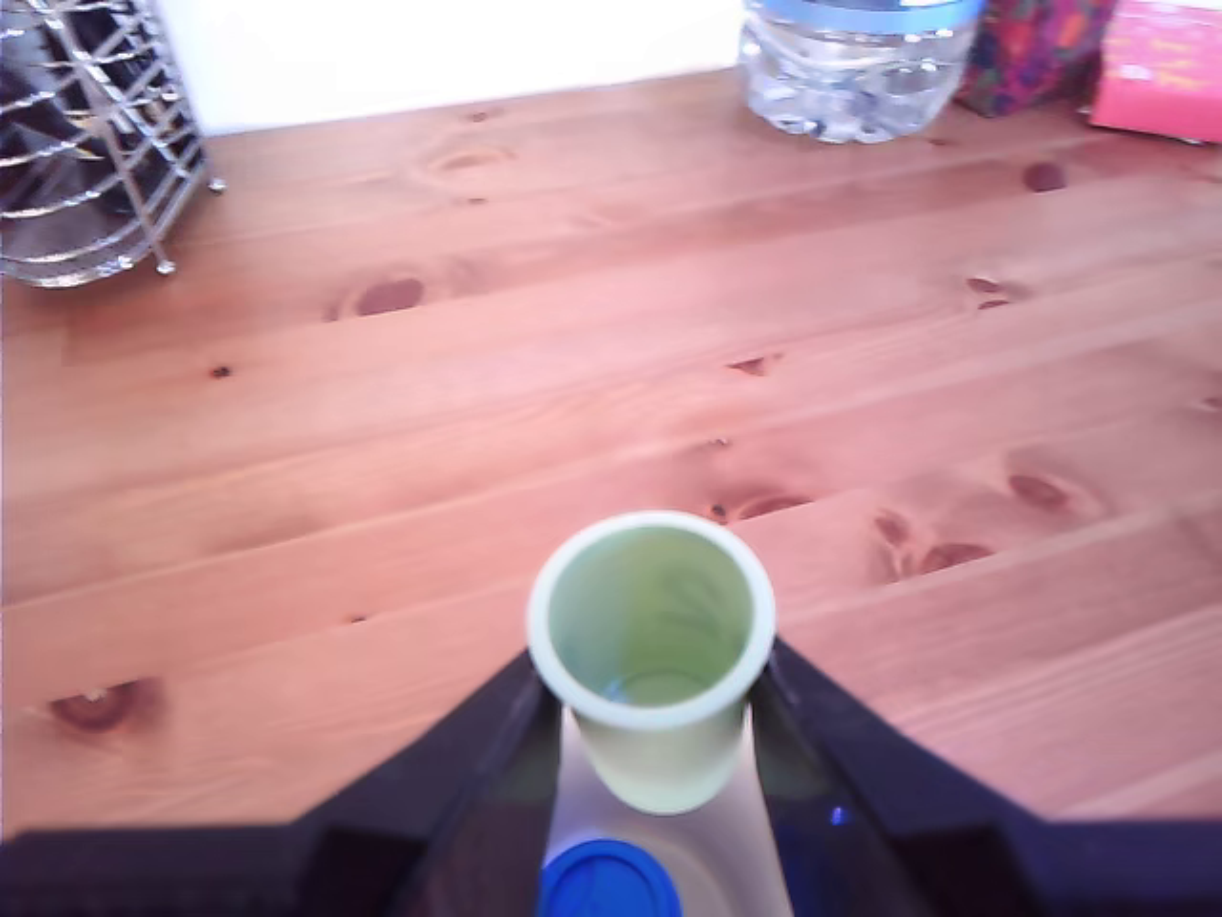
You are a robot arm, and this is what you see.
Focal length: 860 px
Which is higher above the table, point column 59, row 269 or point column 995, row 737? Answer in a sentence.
Point column 59, row 269 is higher.
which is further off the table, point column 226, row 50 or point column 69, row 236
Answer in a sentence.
Point column 226, row 50 is higher.
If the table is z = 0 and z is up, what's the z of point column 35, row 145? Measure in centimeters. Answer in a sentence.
Its height is 7.9 centimeters.
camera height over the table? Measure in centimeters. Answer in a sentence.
It's 26.7 centimeters up.
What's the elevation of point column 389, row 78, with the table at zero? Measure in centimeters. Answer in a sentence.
It's 2.3 centimeters up.
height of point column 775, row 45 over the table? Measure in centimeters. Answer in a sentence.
Its height is 5.8 centimeters.
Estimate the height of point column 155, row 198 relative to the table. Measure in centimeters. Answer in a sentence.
Its height is 3.6 centimeters.
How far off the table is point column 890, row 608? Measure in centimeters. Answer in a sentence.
Its height is 0.0 centimeters.
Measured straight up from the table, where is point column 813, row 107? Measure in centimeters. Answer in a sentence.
Its height is 2.4 centimeters.
